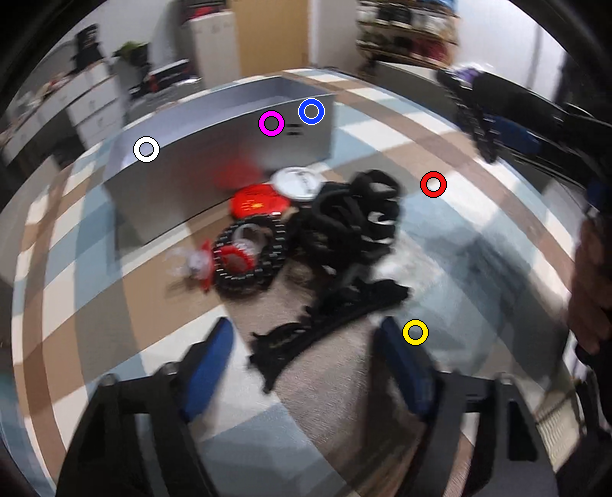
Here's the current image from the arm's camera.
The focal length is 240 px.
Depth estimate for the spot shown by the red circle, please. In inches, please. 7 inches
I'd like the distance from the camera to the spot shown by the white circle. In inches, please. 7 inches
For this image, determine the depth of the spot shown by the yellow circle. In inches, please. 5 inches
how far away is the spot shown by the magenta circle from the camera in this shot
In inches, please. 6 inches
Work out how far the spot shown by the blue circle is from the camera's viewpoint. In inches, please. 6 inches
